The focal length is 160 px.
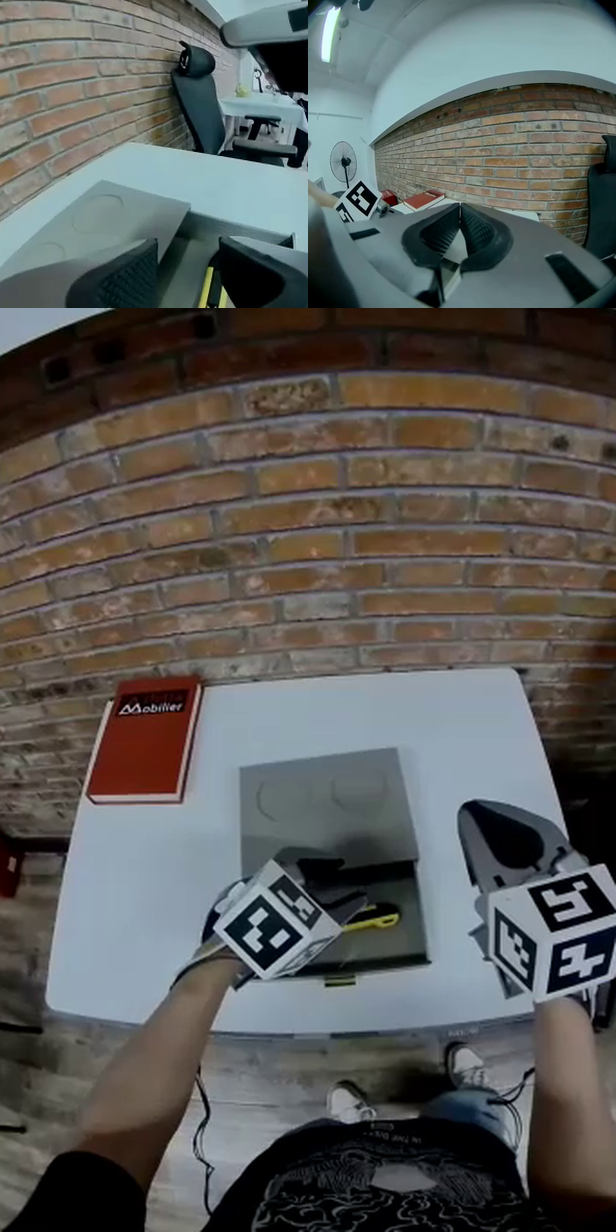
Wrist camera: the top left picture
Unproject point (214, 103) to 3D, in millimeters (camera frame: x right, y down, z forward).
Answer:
(367, -321, 904)

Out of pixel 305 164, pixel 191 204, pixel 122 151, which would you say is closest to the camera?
pixel 191 204

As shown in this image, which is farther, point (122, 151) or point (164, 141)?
point (164, 141)

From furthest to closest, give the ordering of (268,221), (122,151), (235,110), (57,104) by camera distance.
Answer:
(235,110)
(122,151)
(57,104)
(268,221)

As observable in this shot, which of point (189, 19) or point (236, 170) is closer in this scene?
point (236, 170)

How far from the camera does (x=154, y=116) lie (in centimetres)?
70.9

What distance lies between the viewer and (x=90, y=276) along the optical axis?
0.175 ft

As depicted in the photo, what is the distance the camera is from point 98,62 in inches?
17.80

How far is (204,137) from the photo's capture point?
74.2 centimetres

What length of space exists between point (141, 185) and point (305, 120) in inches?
59.87

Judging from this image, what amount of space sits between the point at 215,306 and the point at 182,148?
0.890m

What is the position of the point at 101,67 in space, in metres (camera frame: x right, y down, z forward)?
(-0.171, -0.269, 0.465)

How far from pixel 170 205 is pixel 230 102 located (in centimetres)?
135.7

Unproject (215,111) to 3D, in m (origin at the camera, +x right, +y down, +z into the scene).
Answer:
(0.371, -0.265, 0.897)

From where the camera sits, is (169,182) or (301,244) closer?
(301,244)

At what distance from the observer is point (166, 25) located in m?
0.650

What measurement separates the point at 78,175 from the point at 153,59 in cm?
54.3

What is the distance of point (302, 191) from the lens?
229 millimetres

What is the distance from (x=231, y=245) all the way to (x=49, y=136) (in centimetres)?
45.4

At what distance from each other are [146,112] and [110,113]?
0.581ft

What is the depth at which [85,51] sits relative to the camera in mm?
414

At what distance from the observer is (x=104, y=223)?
0.201 metres

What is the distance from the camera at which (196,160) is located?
0.410m
